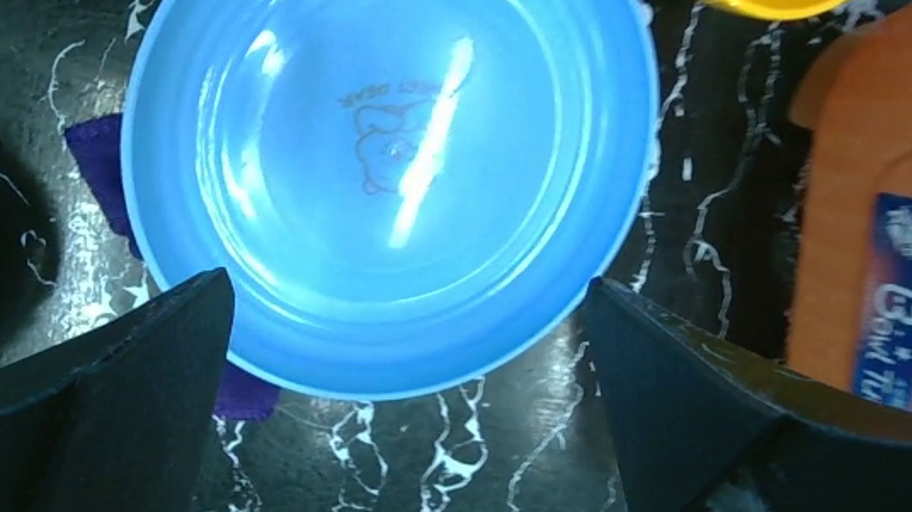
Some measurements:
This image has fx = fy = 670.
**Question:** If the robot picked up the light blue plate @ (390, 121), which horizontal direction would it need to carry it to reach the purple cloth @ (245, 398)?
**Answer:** left

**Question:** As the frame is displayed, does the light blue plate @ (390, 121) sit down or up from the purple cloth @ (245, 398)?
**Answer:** up

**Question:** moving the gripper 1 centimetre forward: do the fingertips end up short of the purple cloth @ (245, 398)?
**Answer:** yep

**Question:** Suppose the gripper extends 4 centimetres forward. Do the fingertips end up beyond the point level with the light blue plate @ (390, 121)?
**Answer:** nope

